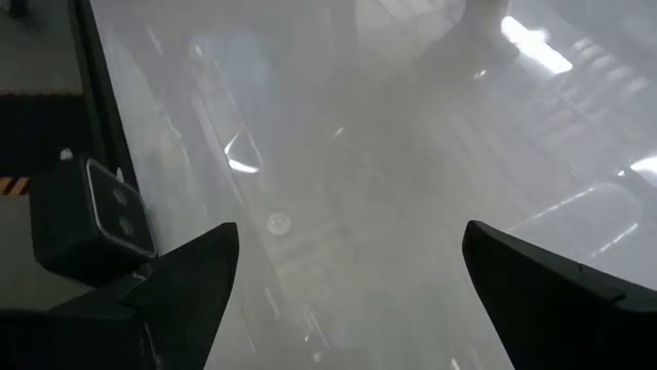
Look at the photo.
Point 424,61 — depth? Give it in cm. 24.9 cm.
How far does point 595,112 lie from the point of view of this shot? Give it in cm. 21.7 cm.
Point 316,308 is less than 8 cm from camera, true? No.
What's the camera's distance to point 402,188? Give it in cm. 19.5 cm.
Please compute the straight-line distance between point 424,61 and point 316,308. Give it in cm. 19.2 cm.
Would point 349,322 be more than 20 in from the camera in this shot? No.
